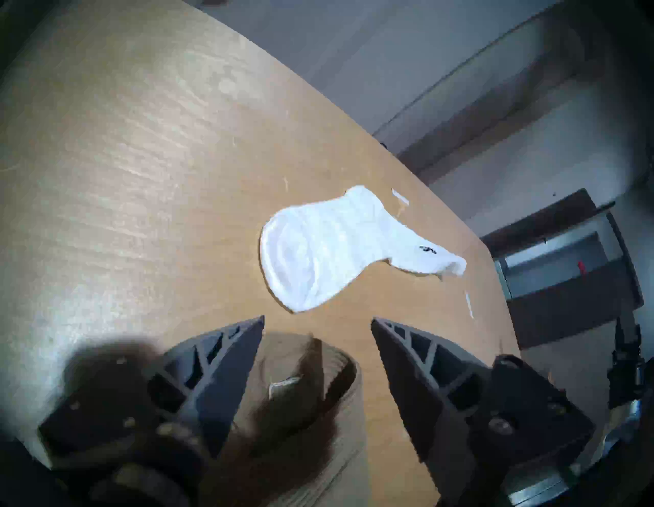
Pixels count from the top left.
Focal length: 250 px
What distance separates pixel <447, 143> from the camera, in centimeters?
201.1 cm.
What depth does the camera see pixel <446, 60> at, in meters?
1.248 m.
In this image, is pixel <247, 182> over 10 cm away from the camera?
Yes.
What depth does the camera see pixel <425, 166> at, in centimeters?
223.9 cm.
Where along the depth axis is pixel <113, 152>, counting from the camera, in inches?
4.6 in.
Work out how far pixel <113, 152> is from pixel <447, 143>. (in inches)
94.6 in.
